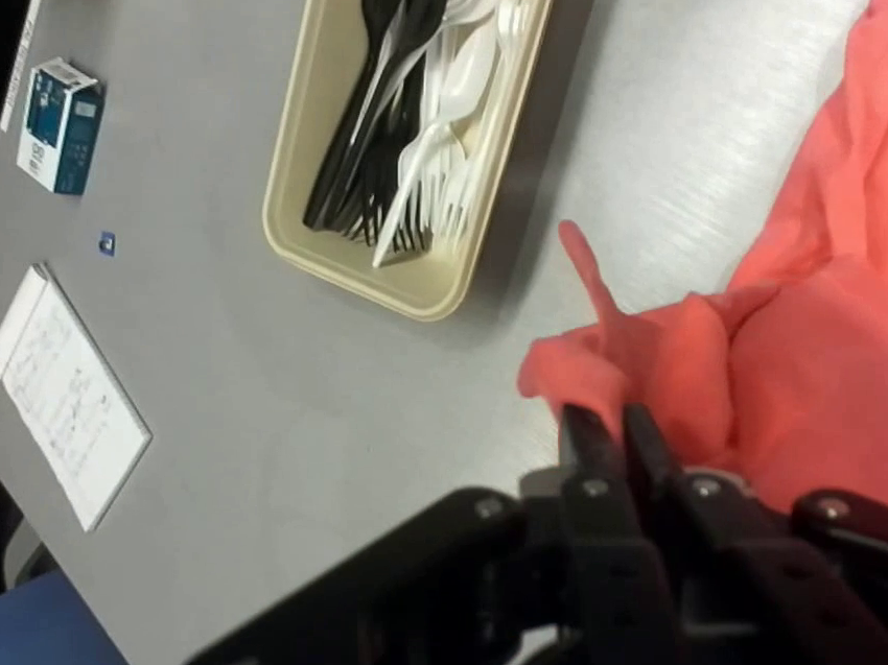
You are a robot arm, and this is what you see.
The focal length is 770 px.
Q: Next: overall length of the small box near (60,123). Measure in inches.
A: around 4.0 in
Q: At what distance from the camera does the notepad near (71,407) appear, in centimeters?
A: around 68.1 cm
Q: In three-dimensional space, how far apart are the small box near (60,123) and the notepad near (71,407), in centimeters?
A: around 24.3 cm
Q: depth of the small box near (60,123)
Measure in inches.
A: around 24.2 in
